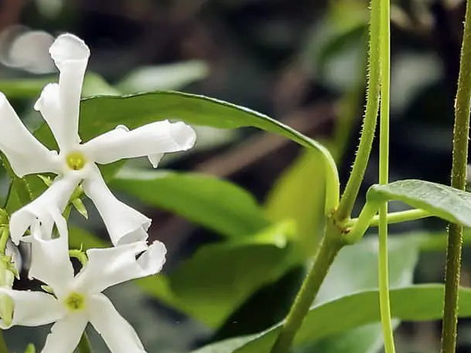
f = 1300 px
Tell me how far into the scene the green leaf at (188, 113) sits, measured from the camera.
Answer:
15.9 cm
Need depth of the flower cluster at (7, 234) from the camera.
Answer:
14.6 cm
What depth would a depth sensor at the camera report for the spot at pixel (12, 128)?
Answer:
14.2 cm
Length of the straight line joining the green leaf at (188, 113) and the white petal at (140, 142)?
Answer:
1.4 cm
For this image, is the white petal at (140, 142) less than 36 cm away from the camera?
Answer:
yes
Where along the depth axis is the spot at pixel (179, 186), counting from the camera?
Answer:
21.6 cm
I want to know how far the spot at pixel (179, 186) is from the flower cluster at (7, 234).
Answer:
7.3 cm
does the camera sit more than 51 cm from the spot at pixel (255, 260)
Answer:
no
